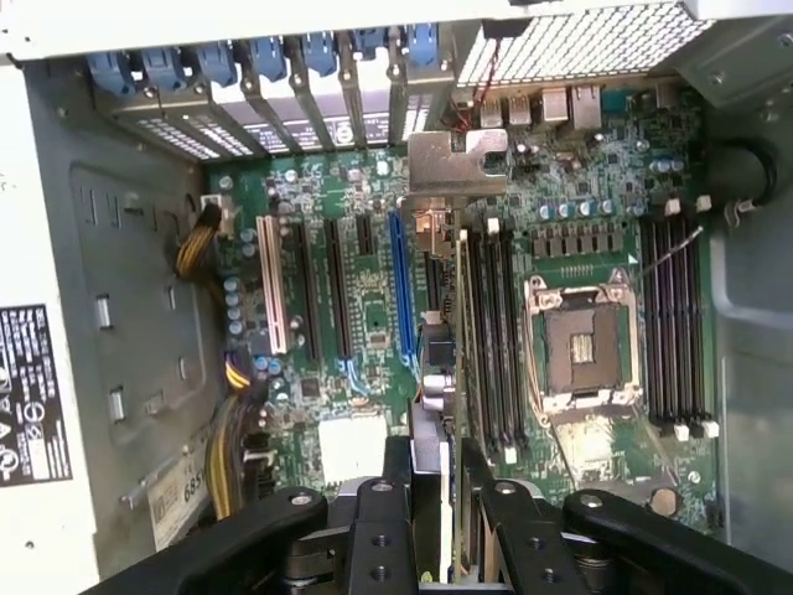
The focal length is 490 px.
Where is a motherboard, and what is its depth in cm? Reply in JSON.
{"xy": [585, 346], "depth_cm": 32.4}
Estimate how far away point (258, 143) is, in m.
0.277
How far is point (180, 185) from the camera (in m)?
0.284
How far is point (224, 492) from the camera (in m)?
0.246
